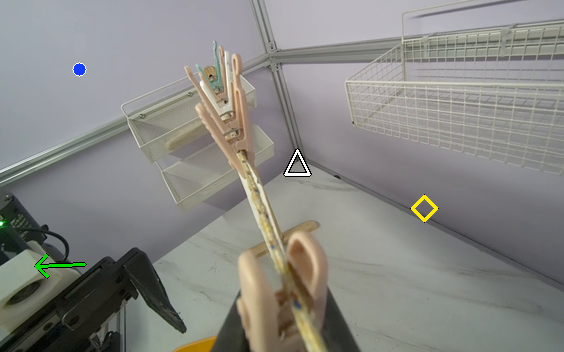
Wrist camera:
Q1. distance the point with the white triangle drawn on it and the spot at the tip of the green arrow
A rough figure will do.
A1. 833 millimeters.

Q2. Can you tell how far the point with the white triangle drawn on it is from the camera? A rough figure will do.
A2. 955 millimeters.

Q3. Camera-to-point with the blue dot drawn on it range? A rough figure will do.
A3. 552 millimeters.

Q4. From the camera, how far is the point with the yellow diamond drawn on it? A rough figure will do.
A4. 601 millimeters.

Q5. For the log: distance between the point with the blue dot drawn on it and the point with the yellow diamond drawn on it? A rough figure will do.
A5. 914 millimeters.

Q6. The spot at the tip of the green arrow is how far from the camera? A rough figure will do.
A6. 162 millimeters.

